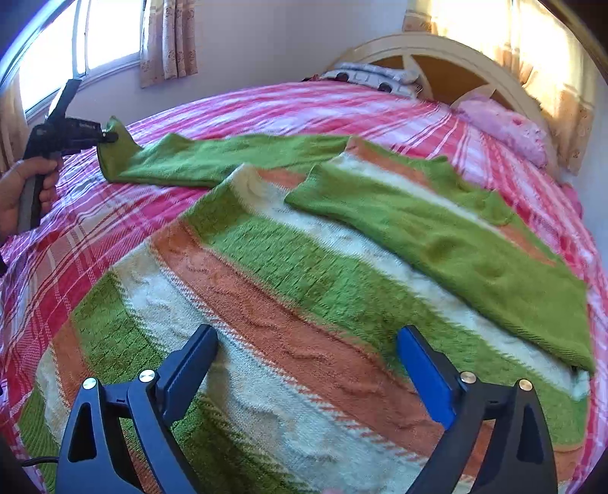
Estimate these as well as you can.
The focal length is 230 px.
the patterned pillow seen at (376,77) z distance from camera (centimeters): 100.8
pixel (362,284) camera distance (centimeters): 12.9
the knitted sweater seen at (288,288) distance to camera (centimeters): 12.9
viewer distance to pixel (149,144) (centimeters): 32.4
depth reading for pixel (478,335) (centimeters): 10.8
the knitted sweater seen at (288,288) to the patterned pillow seen at (376,77) straight line (centimeters): 146.5
